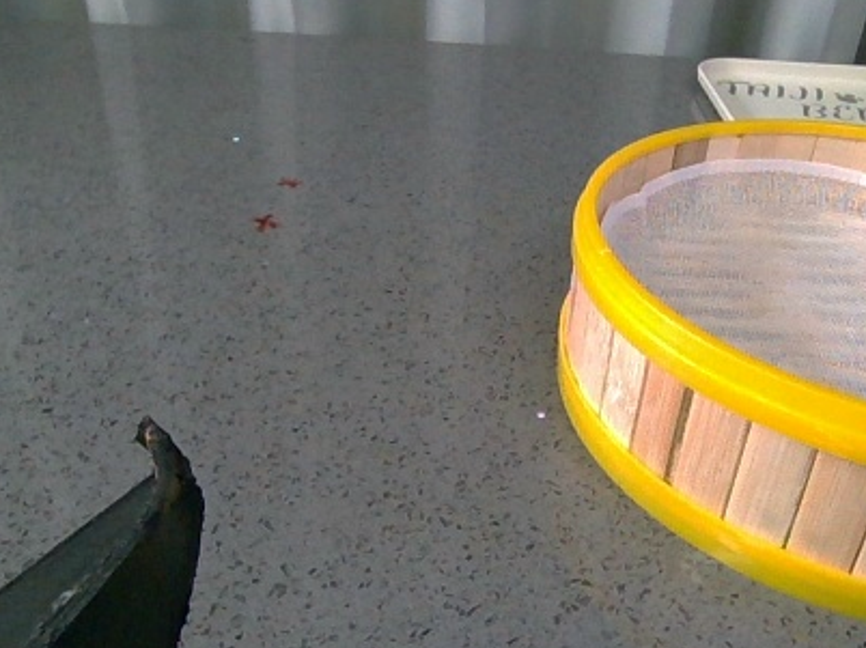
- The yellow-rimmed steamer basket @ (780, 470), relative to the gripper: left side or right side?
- right
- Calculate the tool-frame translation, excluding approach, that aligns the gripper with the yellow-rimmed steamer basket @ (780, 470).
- 7.3cm to the right and 8.2cm down
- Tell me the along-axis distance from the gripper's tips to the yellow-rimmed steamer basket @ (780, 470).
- approximately 9.9cm
